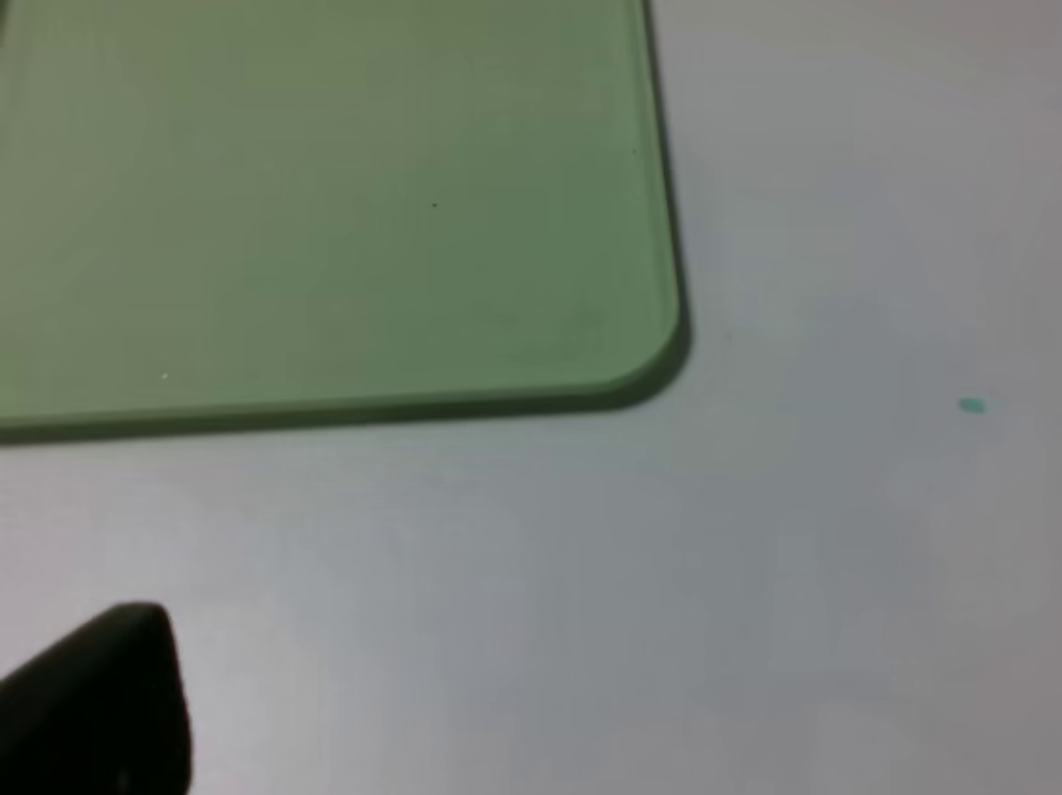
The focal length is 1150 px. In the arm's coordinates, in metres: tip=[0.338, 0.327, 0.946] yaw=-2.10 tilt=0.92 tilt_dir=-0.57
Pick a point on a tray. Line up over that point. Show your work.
Tray: at (346, 176)
Going straight down, the gripper lands: below the picture
Offset right in the picture ~ -0.092 m
Offset up in the picture ~ 0.252 m
Picture right, in the arm's axes = (cos(yaw), sin(yaw)) = (cos(-2.10), sin(-2.10)) = (-0.505, -0.863)
Picture up, in the arm's axes = (-sin(yaw), cos(yaw)) = (0.863, -0.505)
Move = offset right * picture right + offset up * picture up = -0.092 * (-0.505, -0.863) + 0.252 * (0.863, -0.505) = (0.264, -0.048) m
Target = tip + move = (0.338, 0.327) + (0.264, -0.048) = (0.602, 0.279) m
Length of the move = sqrt(0.264**2 + (-0.048)**2) = 0.268 m
Lined up before moving (within 0.02 m)? 0.268 >= 0.02, so no
